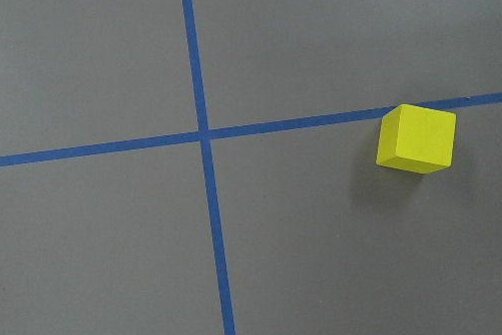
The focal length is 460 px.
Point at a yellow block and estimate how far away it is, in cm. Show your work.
Position in the image: (416, 133)
Opposite edges: (380, 134), (452, 144)
Size in the image = √((452 − 380)² + (144 − 134)²) = 73 px
Real size ≈ 6.5 cm
Depth = focal length × real size / size in the image = 460 × 6.5 / 73 = 41.0 cm
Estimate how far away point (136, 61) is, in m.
0.478
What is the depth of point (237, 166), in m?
0.460
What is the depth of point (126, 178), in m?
0.459
